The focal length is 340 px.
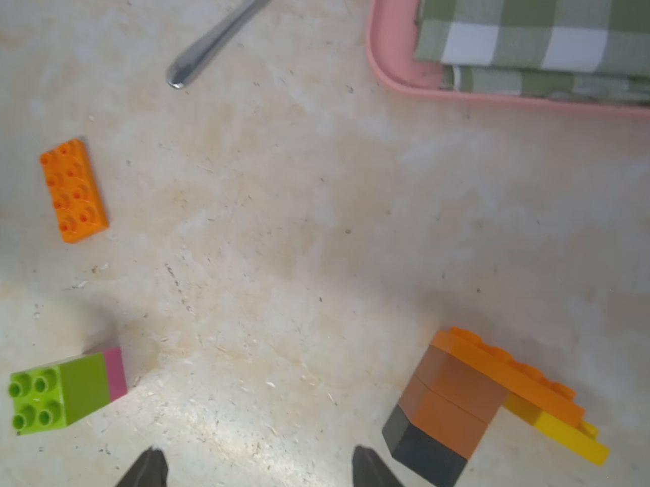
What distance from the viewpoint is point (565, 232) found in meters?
0.22

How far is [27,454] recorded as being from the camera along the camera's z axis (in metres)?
0.20

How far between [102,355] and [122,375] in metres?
0.02

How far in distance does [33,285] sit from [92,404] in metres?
0.11

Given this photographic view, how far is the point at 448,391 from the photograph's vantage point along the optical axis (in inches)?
7.11

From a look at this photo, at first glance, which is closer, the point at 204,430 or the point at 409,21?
the point at 204,430

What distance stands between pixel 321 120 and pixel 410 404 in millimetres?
165

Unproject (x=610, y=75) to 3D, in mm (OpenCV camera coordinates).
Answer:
(141, -79, 209)

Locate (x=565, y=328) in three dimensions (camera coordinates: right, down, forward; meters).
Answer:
(0.129, 0.044, 0.215)

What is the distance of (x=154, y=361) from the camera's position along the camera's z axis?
0.693ft

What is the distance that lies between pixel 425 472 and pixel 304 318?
96mm

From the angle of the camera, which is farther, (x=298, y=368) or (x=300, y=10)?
(x=300, y=10)

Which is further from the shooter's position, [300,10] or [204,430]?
[300,10]

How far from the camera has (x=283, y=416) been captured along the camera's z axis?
209 millimetres

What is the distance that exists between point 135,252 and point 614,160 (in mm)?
291

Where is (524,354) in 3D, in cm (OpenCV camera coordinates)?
(10.8, 5.9, 21.3)

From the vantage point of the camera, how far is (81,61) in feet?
0.76

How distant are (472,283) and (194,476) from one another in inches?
8.16

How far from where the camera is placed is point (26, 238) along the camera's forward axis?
0.718ft

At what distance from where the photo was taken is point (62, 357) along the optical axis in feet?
0.69

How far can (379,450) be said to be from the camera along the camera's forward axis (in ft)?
0.68
